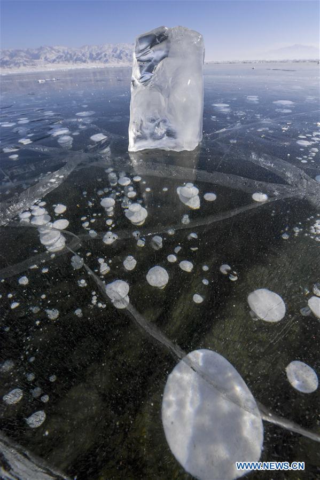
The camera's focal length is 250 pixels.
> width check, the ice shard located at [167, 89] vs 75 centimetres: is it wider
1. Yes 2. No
2.
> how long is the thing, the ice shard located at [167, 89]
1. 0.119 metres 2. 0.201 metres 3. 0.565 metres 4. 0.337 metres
3.
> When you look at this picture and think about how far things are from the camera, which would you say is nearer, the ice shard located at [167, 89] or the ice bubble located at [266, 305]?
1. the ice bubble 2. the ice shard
1.
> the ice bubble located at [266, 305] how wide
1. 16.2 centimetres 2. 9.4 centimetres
2.
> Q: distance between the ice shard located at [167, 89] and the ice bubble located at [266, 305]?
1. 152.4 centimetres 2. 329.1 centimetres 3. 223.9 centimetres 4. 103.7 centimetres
4.
